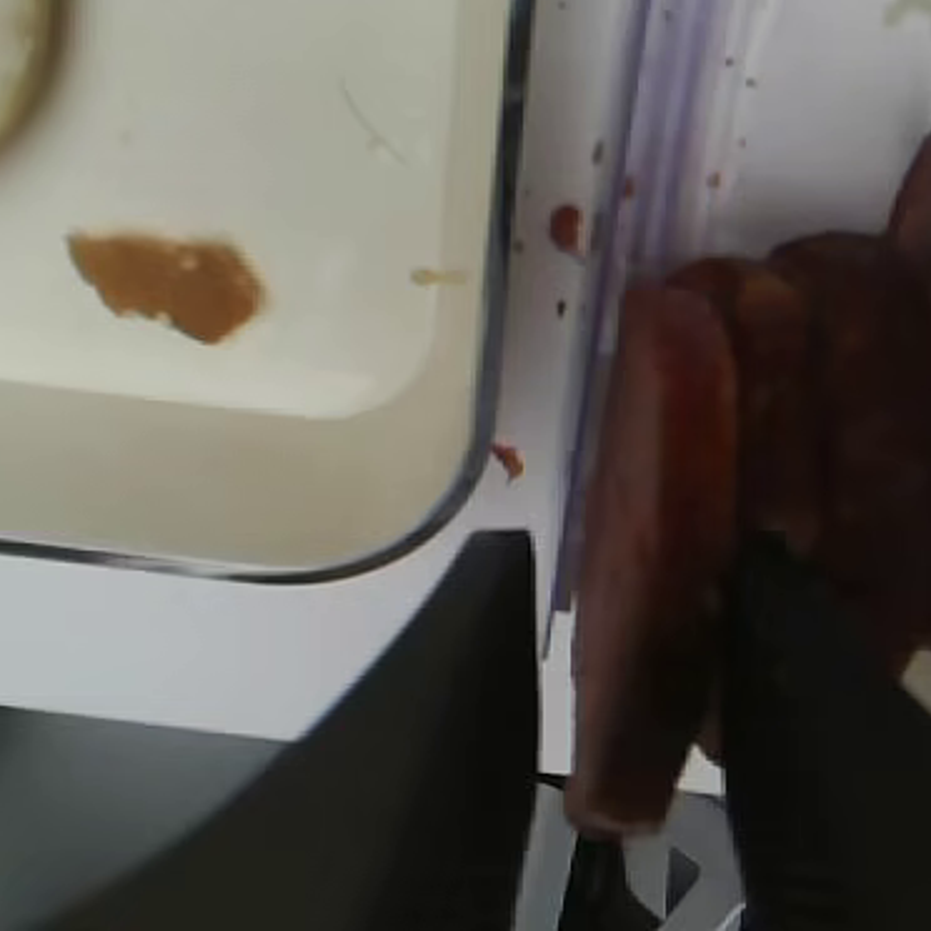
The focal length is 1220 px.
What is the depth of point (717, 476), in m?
0.112
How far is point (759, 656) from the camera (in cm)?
9.2
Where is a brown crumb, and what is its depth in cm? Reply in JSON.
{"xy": [163, 284], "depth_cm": 17.0}
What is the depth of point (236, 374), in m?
0.177
